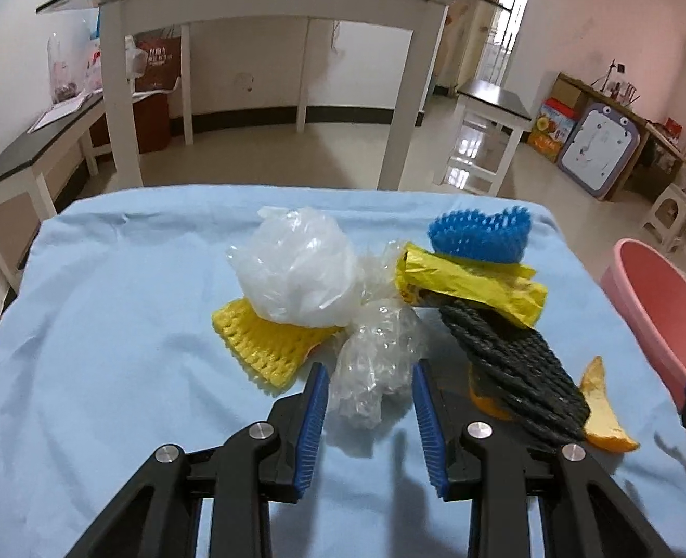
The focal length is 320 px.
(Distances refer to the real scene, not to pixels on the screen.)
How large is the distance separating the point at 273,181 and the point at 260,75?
0.748 m

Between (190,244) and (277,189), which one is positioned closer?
(190,244)

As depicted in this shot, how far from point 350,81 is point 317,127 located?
1.136 ft

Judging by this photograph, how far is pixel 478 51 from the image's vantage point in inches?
96.92

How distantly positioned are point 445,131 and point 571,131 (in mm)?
1085

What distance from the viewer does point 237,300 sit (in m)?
0.181

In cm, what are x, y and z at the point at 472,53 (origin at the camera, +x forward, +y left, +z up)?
(249.9, -127.1, 234.4)

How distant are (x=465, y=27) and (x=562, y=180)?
2.012m

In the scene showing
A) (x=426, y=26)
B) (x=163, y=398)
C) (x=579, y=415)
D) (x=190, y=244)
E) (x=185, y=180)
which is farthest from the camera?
(x=185, y=180)

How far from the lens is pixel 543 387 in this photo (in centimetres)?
12.2

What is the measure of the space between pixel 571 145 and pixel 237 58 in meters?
2.374

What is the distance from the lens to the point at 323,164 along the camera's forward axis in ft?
4.448

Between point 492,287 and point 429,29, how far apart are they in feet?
2.029

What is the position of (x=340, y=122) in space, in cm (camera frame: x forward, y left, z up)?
(175.9, 3.0, 93.6)

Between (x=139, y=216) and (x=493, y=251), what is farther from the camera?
(x=139, y=216)

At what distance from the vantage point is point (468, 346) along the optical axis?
0.132 metres

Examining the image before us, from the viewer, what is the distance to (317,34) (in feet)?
4.373

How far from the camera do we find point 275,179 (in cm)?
123.4

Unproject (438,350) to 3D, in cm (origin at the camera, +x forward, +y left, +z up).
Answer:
(18.0, -5.6, -4.2)

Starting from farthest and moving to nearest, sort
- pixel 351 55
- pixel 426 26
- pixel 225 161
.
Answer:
1. pixel 351 55
2. pixel 225 161
3. pixel 426 26

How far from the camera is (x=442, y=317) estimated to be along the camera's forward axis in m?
0.142

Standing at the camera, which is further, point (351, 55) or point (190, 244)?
point (351, 55)

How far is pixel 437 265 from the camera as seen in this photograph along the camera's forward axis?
145 millimetres
